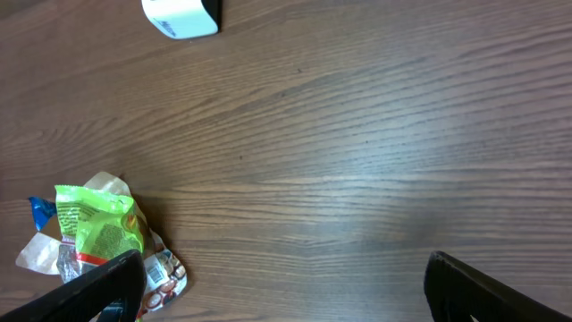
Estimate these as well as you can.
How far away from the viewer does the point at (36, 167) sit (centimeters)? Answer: 52.6
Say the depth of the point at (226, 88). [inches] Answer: 15.5
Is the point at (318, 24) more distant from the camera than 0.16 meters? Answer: yes
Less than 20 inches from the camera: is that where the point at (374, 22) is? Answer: yes
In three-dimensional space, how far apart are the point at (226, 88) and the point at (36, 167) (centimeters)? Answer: 41.3
